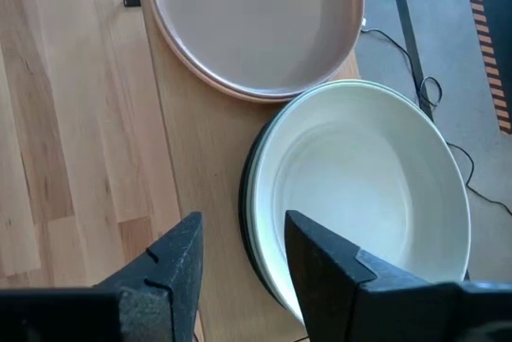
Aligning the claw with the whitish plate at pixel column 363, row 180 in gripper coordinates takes 113 mm to the right and 42 mm down.
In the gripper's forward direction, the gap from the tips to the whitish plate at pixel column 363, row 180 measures 143 mm.
